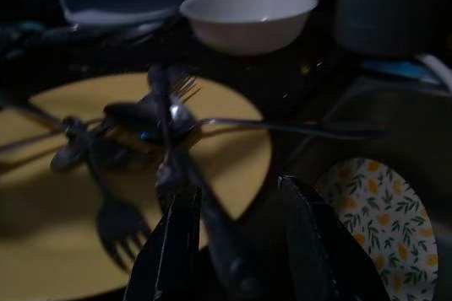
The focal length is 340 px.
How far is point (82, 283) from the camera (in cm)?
14.1
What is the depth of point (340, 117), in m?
0.35
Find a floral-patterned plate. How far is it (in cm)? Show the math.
Location: (376, 204)
Opposite edges: (347, 160), (432, 295)
Apparent span = √((432 - 347)² + (295 - 160)²) = 160 px
Real span ≈ 16.9 cm
Distance = focal length × real span / apparent span = 340 × 16.9 / 160 = 35.9 cm
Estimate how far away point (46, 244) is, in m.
0.17
